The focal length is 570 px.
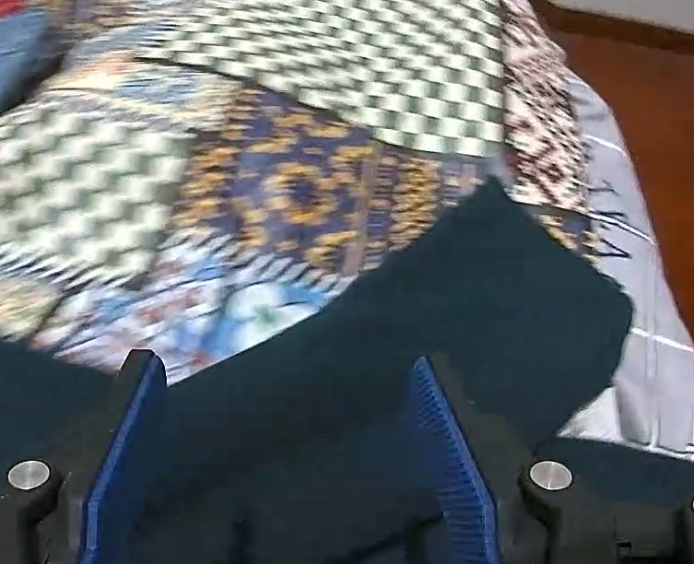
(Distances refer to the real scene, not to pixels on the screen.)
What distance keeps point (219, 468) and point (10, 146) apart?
0.760ft

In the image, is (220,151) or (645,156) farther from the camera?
(645,156)

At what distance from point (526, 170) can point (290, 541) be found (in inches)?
11.53

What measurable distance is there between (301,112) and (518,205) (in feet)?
0.524

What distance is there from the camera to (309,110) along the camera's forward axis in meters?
0.371

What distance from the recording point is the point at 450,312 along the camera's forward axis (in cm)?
30.7

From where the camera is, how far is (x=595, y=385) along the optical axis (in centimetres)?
29.4

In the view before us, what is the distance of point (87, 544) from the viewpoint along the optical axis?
64 millimetres

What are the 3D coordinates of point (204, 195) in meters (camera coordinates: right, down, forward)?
(-0.082, -0.050, 0.321)

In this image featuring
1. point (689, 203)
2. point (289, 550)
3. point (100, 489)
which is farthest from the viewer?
point (689, 203)

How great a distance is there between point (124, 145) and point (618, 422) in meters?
0.336

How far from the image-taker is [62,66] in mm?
478

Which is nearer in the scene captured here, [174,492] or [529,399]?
[174,492]

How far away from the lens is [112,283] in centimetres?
29.4

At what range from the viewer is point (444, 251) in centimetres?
34.4

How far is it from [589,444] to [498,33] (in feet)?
1.083

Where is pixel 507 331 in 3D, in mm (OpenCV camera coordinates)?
(88, 28, 306)

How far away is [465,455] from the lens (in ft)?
0.284

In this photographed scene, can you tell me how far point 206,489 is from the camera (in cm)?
21.3

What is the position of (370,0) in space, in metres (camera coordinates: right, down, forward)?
(0.025, -0.246, 0.459)

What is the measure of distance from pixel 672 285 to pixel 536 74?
747mm

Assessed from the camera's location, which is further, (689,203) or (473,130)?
(689,203)

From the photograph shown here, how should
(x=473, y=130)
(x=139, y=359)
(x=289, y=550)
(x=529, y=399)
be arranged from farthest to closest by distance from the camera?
(x=473, y=130), (x=529, y=399), (x=289, y=550), (x=139, y=359)
